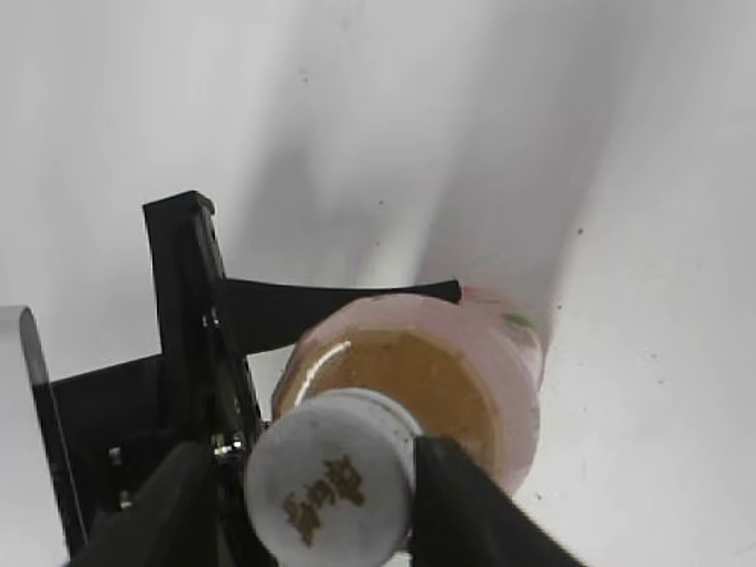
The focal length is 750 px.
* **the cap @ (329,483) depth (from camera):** 119 mm
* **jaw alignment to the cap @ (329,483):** right by 2 mm / up by 3 mm
